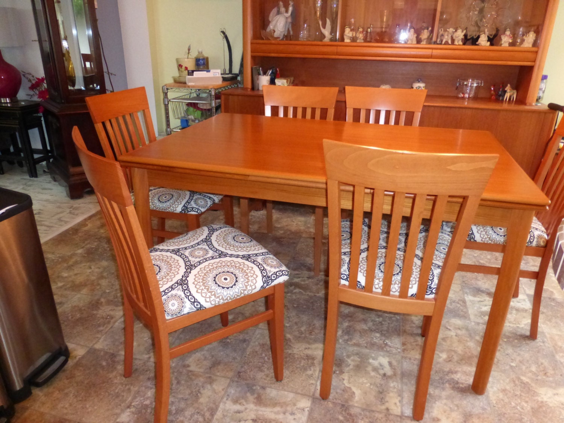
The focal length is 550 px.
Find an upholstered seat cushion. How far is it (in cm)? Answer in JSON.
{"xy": [213, 269], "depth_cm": 164.0}
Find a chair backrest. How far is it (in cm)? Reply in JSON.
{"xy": [123, 233], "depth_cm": 143.1}
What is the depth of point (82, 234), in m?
2.784
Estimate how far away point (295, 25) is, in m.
3.509
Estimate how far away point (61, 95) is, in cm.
312.5
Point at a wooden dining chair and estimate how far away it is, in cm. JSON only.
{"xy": [299, 110], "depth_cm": 265.3}
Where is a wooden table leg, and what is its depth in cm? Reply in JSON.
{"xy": [502, 296], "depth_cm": 164.5}
